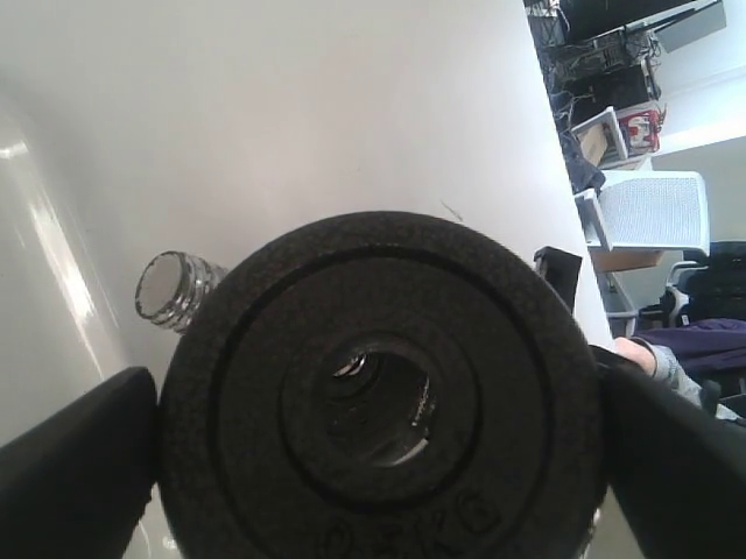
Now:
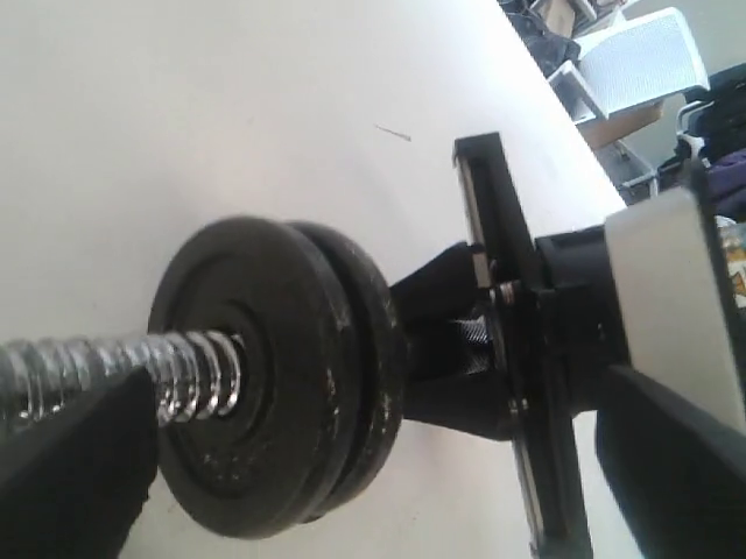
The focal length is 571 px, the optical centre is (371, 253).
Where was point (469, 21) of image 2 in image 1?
[530, 136]
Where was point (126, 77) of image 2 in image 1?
[285, 108]
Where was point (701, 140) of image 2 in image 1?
[686, 297]
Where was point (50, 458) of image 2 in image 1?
on the gripper
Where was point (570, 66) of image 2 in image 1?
[592, 194]
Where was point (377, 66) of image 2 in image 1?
[453, 153]
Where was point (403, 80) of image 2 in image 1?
[469, 170]
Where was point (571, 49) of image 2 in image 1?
[597, 178]
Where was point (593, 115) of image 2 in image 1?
[599, 243]
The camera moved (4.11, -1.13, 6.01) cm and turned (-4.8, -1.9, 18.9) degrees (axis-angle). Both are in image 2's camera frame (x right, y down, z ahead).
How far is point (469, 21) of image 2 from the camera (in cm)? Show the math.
Match in image 1: (530, 136)
Lens distortion: small
Without the rotation = (530, 136) rotated by (4.8, 1.9, -18.9) degrees = (498, 34)
Parallax in x = 498 - 469 = 29 px
Pixels from centre = 498 - 371 = 127 px
Depth = (focal length × move right - pixels from centre × move ahead) / parallax = (571 × 4.11 - 127 × 6.01) / 29 = (2346.81 - 763.27) / 29 = 1583.54 / 29 = 54.6 cm
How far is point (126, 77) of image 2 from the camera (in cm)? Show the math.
Match in image 1: (285, 108)
Lens distortion: small
Without the rotation = (285, 108) rotated by (4.8, 1.9, -18.9) degrees = (251, 91)
Parallax in x = 251 - 126 = 125 px
Pixels from centre = 251 - 371 = -120 px
Depth = (focal length × move right - pixels from centre × move ahead) / parallax = (571 × 4.11 - (-120) × 6.01) / 125 = (2346.81 - (-721.2)) / 125 = 3068.01 / 125 = 24.5 cm
